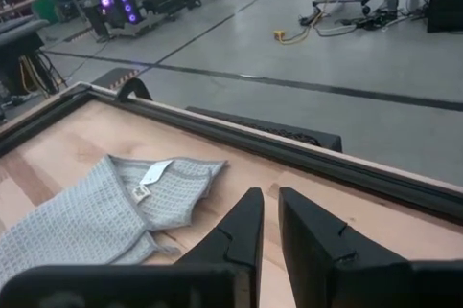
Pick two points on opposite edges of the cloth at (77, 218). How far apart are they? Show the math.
True span ≈ 25.6 cm
Opposite edges: (3, 233), (207, 192)
Span in pixels = √((207 - 3)² + (233 - 192)²) = 208 px
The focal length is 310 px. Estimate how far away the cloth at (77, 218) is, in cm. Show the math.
Depth = focal length · true span / span in pixels = 310 · 25.6 / 208 = 38.2 cm
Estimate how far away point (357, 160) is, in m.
0.337
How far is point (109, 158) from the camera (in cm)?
45.7
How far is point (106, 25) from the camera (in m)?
4.907
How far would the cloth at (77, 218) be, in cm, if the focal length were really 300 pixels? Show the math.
Depth = focal length · true span / span in pixels = 300 · 25.6 / 208 = 36.9 cm
